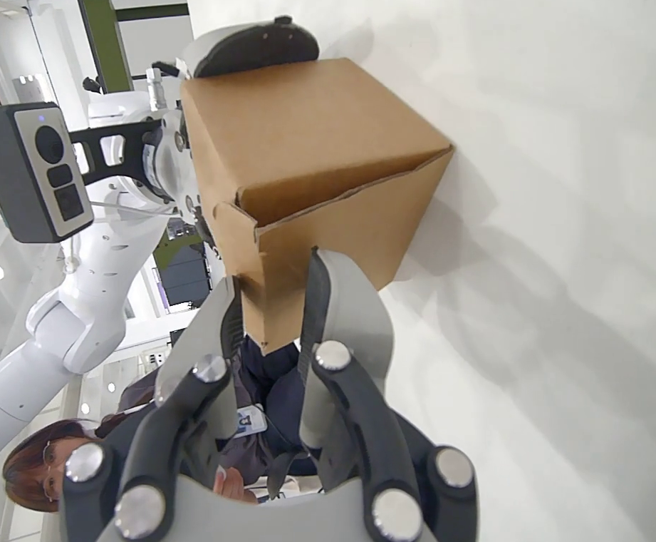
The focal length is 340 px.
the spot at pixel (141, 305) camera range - 5.625 m
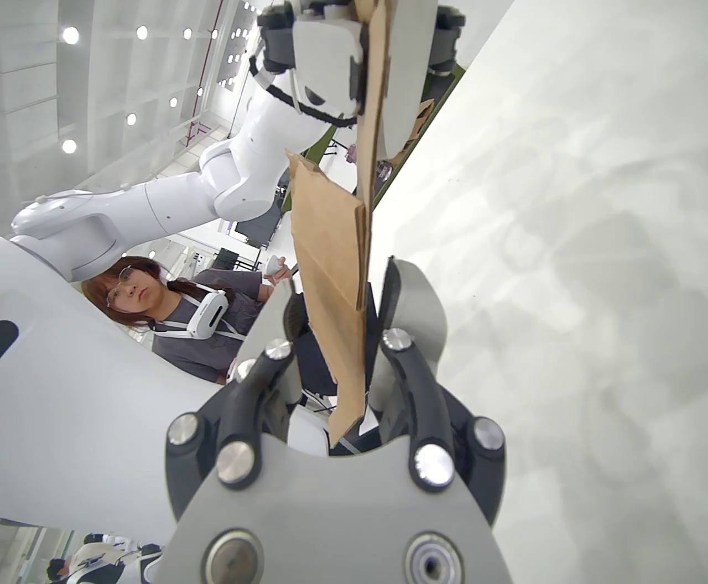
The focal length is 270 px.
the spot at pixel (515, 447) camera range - 0.215 m
